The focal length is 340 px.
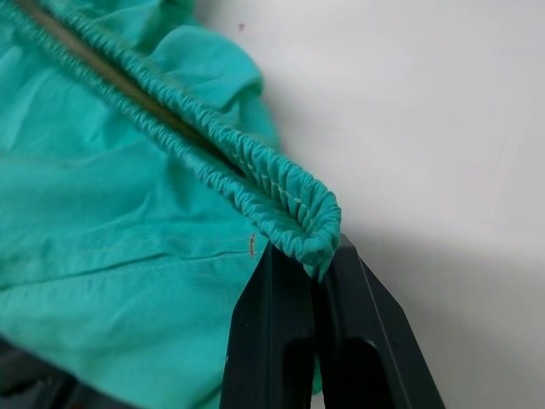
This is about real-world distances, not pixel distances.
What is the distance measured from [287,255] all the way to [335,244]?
0.010m

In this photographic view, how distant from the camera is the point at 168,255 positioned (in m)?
0.116

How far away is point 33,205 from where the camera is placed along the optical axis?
127 millimetres

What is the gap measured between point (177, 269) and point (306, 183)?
61 mm

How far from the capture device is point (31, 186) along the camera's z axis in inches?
5.08

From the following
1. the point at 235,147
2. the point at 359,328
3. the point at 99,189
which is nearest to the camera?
the point at 359,328

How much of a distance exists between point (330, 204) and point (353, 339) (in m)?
0.027

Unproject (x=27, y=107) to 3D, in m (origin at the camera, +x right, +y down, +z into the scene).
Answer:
(-0.100, -0.040, 0.138)

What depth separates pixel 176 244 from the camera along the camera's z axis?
0.382 feet

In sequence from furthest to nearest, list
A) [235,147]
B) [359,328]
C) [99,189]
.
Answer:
[99,189] → [235,147] → [359,328]

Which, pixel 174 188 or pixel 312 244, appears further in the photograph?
pixel 174 188

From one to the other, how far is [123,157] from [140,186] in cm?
1.3

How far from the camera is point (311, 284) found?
6.6cm

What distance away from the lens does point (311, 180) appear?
7.6 cm

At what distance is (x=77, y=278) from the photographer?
0.120 meters

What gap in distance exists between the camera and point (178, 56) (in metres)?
0.128

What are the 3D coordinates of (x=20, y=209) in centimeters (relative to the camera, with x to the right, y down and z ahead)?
(-9.5, 0.2, 12.8)

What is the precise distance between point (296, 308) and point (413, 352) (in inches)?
0.85

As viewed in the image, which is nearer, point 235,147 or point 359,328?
point 359,328

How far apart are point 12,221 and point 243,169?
0.101 m

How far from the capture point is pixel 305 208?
76 millimetres

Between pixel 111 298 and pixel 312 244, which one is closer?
pixel 312 244

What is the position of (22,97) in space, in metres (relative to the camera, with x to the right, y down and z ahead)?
(-0.102, -0.044, 0.139)
